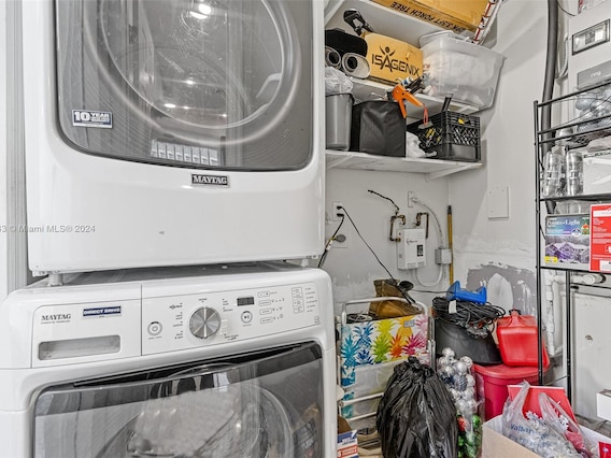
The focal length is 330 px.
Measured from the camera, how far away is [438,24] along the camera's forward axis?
1910 millimetres

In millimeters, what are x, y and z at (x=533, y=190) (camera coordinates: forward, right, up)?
(1899, 1283, 215)

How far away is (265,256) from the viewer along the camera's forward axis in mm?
883

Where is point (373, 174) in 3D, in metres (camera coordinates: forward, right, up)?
(2.14, 0.44, 0.35)

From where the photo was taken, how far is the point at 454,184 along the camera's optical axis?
2.38 metres

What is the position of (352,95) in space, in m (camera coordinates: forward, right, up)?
(1.76, 0.25, 0.70)

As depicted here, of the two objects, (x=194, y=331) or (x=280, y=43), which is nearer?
(x=194, y=331)

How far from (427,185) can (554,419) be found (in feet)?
4.79

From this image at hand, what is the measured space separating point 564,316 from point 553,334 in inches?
4.4

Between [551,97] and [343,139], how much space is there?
3.82ft

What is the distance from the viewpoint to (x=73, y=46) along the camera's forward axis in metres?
0.72

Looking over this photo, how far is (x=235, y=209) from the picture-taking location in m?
0.84

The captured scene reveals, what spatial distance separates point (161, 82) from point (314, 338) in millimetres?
746

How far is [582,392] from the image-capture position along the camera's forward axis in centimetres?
163

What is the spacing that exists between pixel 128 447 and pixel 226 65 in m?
0.92

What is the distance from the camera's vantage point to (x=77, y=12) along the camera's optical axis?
2.39 ft

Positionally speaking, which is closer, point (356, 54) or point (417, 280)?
point (356, 54)

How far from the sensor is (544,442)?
4.09 ft

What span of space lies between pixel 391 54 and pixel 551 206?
3.72 feet

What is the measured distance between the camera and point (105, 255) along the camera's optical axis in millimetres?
713

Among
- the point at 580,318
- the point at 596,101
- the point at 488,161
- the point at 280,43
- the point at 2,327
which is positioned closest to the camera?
the point at 2,327

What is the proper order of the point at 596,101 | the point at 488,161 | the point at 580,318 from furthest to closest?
the point at 488,161, the point at 580,318, the point at 596,101
